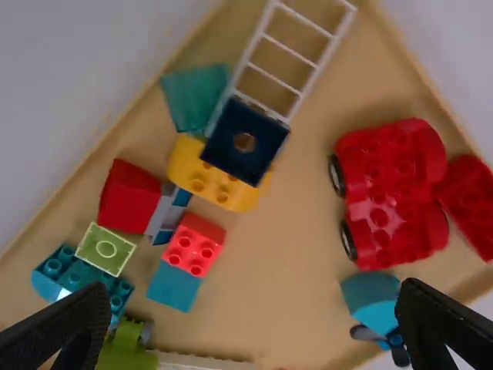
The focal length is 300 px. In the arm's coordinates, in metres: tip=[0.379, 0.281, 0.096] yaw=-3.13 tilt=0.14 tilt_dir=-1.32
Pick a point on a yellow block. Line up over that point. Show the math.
Yellow block: at (194, 175)
Going straight down, the gripper lands at: (259, 191)
Gap right in the image ≈ -0.040 m
Gap up in the image ≈ 0.012 m
Image right, in the arm's axes = (cos(yaw), sin(yaw)) = (cos(-3.13), sin(-3.13)) = (-1.000, -0.012)
Image up, in the arm's axes = (-sin(yaw), cos(yaw)) = (0.012, -1.000)
Move = gap right * image right + gap up * image up = -0.040 * (-1.000, -0.012) + 0.012 * (0.012, -1.000) = (0.040, -0.012) m
New position = tip + move = (0.379, 0.281) + (0.040, -0.012) = (0.419, 0.269) m
Length of the move = sqrt(0.040^2 + (-0.012)^2) = 0.042 m
Lined up to begin with (within 0.02 m)? 0.042 >= 0.02, so no
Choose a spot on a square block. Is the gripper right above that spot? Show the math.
Square block: at (245, 140)
Going straight down, the gripper lands at: (259, 191)
Gap right in the image ≈ -0.007 m
Gap up in the image ≈ 0.038 m
Image right, in the arm's axes = (cos(yaw), sin(yaw)) = (cos(-3.13), sin(-3.13)) = (-1.000, -0.012)
Image up, in the arm's axes = (-sin(yaw), cos(yaw)) = (0.012, -1.000)
Move = gap right * image right + gap up * image up = -0.007 * (-1.000, -0.012) + 0.038 * (0.012, -1.000) = (0.007, -0.038) m
New position = tip + move = (0.379, 0.281) + (0.007, -0.038) = (0.386, 0.243) m
Length of the move = sqrt(0.007^2 + (-0.038)^2) = 0.039 m
Lined up (within 0.02 m)? 0.039 >= 0.02, so no
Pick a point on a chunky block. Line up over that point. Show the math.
Chunky block: at (102, 248)
Going straight down, the gripper lands at: (259, 191)
Gap right in the image ≈ -0.106 m
Gap up in the image ≈ -0.041 m
Image right, in the arm's axes = (cos(yaw), sin(yaw)) = (cos(-3.13), sin(-3.13)) = (-1.000, -0.012)
Image up, in the arm's axes = (-sin(yaw), cos(yaw)) = (0.012, -1.000)
Move = gap right * image right + gap up * image up = -0.106 * (-1.000, -0.012) + (-0.041) * (0.012, -1.000) = (0.106, 0.042) m
New position = tip + move = (0.379, 0.281) + (0.106, 0.042) = (0.485, 0.323) m
Length of the move = sqrt(0.106^2 + 0.042^2) = 0.114 m
Lined up to begin with (within 0.02 m)? 0.114 >= 0.02, so no
